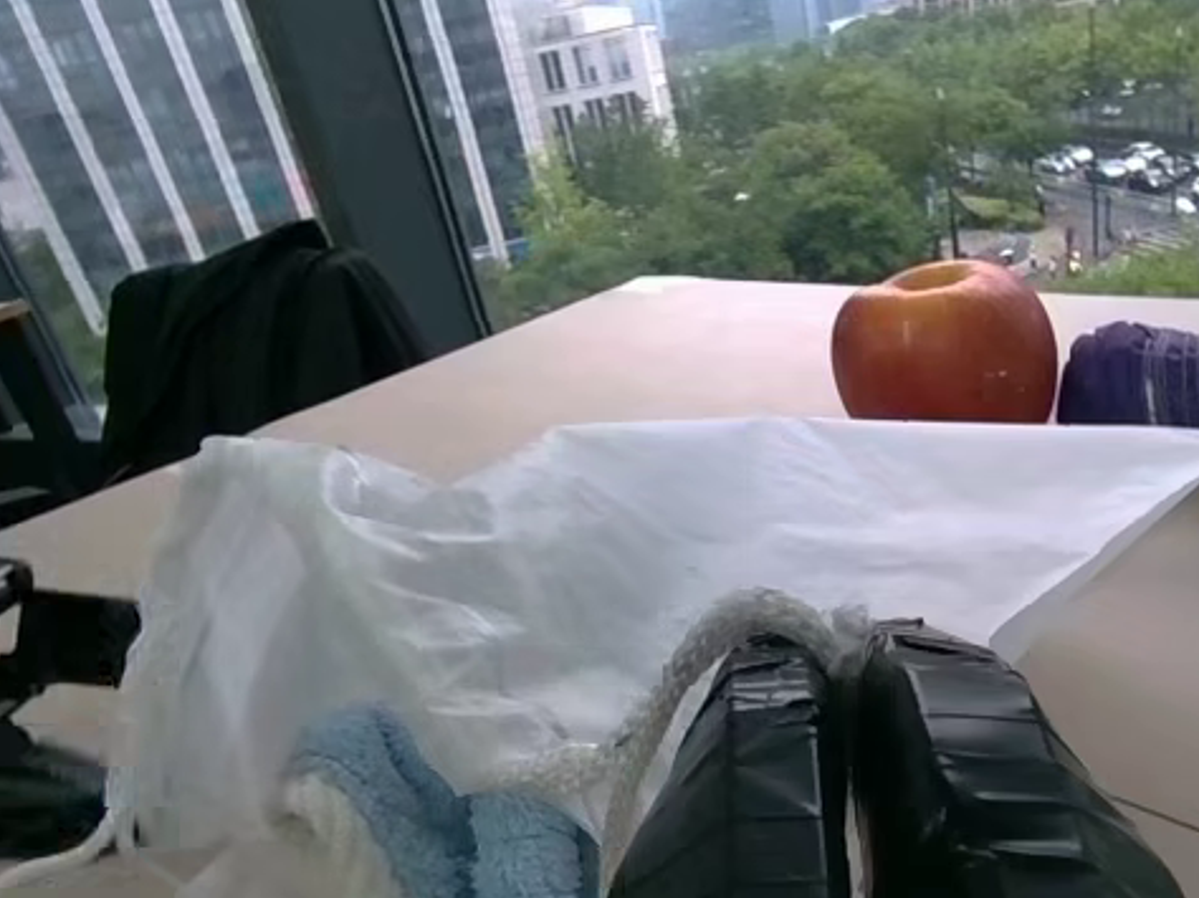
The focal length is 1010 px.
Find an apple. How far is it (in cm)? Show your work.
Position in the image: (944, 342)
Endpoints: (833, 341), (1056, 341)
Size in pixels = 1056 − 833 = 223 px
True size ≈ 8.5 cm
Depth = focal length × true size ÷ size in pixels = 1010 × 8.5 ÷ 223 = 38.5 cm
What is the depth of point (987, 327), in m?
0.368
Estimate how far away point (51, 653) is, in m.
0.278
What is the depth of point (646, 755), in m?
0.116
